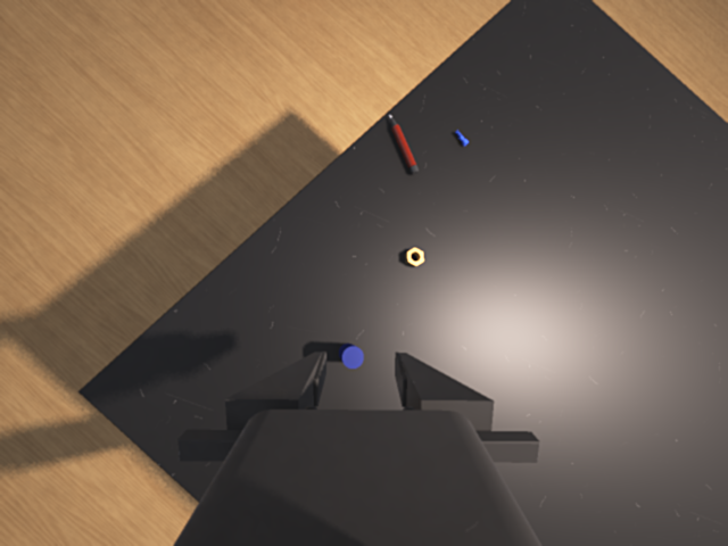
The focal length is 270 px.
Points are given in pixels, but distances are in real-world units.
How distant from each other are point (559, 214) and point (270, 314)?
0.408 m

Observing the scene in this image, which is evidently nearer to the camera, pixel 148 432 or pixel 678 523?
pixel 148 432

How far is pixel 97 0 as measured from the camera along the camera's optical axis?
1289 mm

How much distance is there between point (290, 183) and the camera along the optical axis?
127.8 centimetres

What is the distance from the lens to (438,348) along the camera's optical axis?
0.319 metres

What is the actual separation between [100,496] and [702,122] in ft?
6.224

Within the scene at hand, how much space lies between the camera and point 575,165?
0.404 meters

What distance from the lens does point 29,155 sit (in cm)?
111.7

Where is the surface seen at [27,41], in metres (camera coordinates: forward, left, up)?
(1.201, 1.486, 1.023)

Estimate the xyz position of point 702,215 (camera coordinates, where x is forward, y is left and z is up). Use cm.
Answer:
(42.8, -53.3, 9.1)

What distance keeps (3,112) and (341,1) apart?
1665 millimetres

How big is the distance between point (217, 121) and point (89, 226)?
70.1 centimetres

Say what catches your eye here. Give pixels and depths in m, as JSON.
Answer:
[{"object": "nut", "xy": [419, 257], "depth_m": 0.331}, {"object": "cylinder", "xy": [350, 355], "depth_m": 0.257}, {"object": "pen", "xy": [404, 147], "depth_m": 0.350}]

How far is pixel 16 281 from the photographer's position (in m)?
1.029

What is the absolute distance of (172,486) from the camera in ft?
3.253

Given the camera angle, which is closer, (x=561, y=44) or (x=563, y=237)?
(x=563, y=237)

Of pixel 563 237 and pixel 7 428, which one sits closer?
pixel 563 237

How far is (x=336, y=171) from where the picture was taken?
33.9 centimetres
